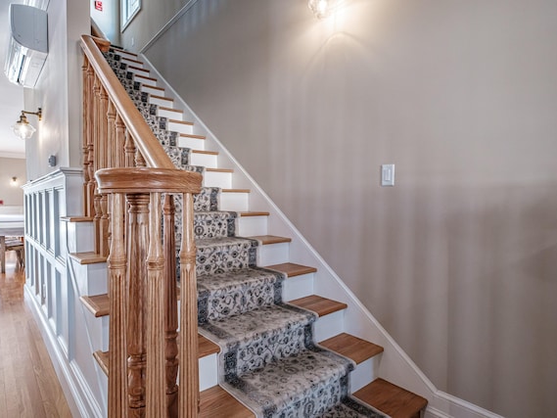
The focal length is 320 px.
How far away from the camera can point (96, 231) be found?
166 cm

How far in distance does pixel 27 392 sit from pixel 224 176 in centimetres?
199

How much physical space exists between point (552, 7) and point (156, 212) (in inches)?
63.8

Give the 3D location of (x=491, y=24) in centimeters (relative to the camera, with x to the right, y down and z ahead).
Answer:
(92, -79, 140)

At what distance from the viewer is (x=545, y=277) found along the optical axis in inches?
50.1

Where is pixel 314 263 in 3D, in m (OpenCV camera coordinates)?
(0.25, 0.37, 2.19)

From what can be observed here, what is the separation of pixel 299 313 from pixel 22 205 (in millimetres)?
12597

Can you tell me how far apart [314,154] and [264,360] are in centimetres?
131

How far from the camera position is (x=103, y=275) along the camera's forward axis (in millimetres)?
1574

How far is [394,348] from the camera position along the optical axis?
5.72 ft

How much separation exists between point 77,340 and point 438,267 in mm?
1958

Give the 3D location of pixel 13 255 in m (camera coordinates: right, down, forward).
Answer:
(-5.92, 1.05, 7.10)

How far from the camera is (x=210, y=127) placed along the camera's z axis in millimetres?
3196

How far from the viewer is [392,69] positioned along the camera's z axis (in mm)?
1753

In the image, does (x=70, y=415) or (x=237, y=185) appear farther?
(x=237, y=185)

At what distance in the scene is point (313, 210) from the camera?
2203mm

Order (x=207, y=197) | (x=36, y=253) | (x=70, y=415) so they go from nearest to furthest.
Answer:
(x=70, y=415)
(x=207, y=197)
(x=36, y=253)

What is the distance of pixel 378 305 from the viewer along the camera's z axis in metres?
1.83

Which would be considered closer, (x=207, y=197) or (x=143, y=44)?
(x=207, y=197)

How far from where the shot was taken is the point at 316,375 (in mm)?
1503

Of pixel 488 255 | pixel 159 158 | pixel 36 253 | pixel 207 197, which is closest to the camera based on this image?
pixel 159 158

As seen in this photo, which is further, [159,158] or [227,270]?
[227,270]

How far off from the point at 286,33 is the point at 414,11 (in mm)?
1007
